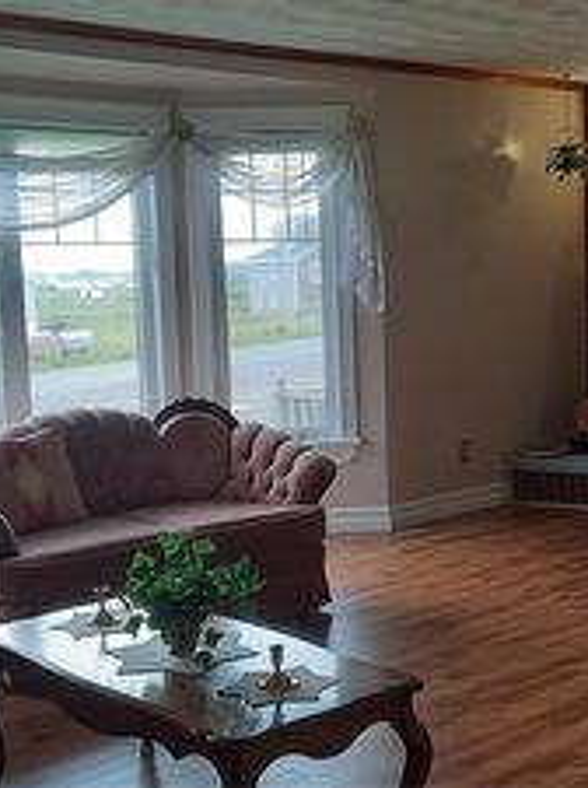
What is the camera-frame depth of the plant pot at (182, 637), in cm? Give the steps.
Edges: (150, 626), (205, 625)
True size parallel to the image plane ≈ 12.8 cm
Apparent size = √((205 - 150)² + (626 - 625)²) = 55 px
Focal length ≈ 1320 px
Depth = focal length × true size / apparent size = 1320 × 12.8 / 55 = 307.2 cm
